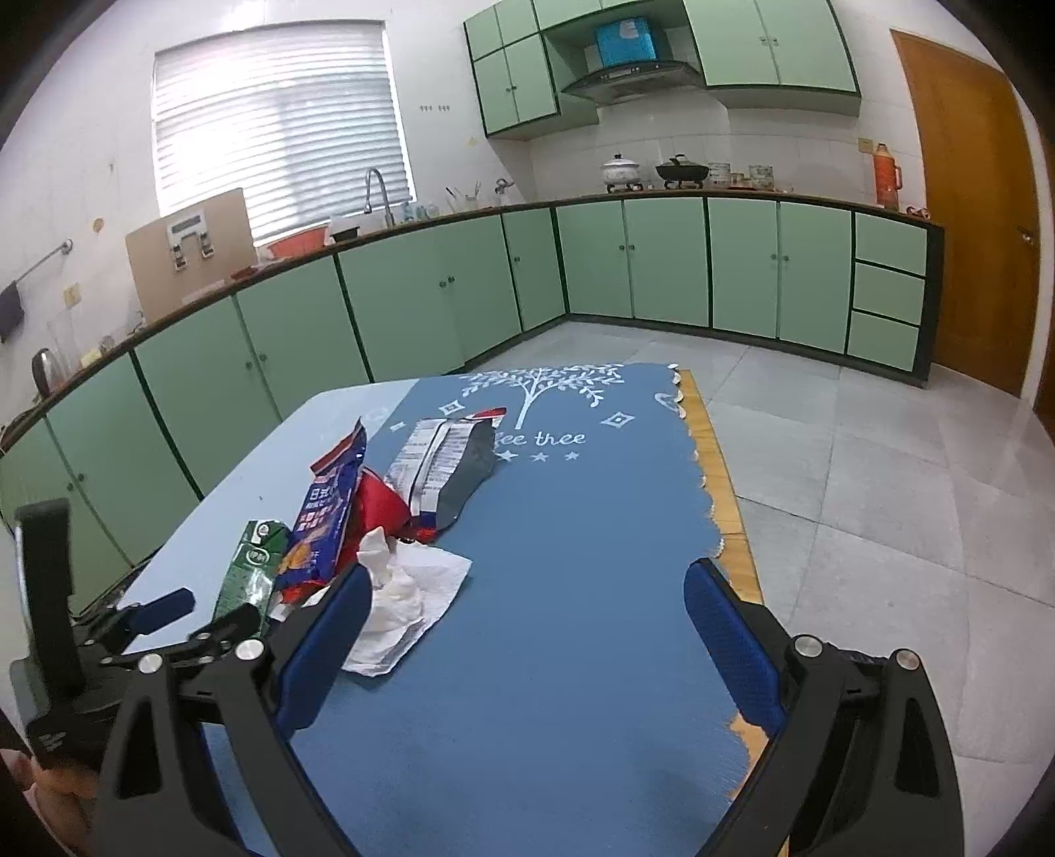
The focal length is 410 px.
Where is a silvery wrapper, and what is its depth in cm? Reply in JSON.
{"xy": [442, 469], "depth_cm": 29.7}
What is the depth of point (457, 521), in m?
0.294
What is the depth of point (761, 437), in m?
1.154
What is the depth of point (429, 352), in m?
1.793
